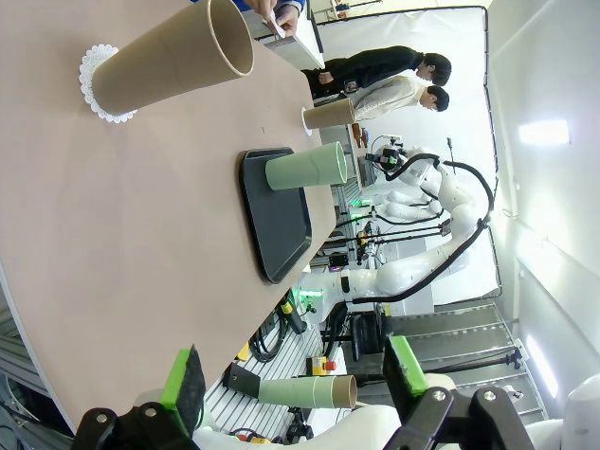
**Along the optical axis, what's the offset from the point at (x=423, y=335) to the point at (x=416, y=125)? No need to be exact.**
-1.1 m

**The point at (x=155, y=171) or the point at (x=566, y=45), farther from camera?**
the point at (x=566, y=45)

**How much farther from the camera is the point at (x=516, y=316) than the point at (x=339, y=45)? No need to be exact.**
1.1 m

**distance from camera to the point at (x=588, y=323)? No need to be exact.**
2.3 m

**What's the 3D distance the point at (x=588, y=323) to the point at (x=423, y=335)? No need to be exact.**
2.2 m

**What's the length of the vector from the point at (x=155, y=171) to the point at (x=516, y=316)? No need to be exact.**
4.8 m

